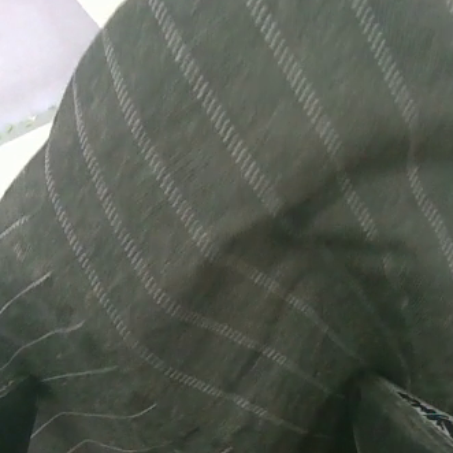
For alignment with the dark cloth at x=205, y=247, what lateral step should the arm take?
Just about 0.2 inches right.

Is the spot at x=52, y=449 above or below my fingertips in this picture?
The spot at x=52, y=449 appears below the fingertips in the picture.

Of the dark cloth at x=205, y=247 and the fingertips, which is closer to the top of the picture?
The dark cloth at x=205, y=247 is nearer the top of the picture than the fingertips.

